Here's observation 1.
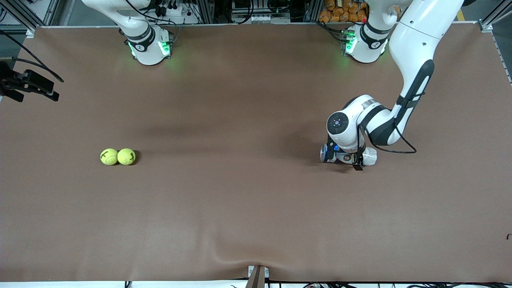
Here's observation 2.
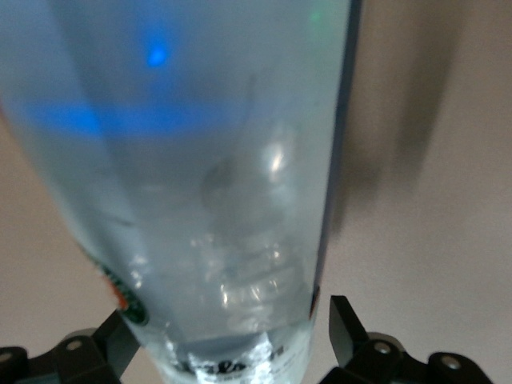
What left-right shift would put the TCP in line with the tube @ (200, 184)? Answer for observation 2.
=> 0.4 inches to the left
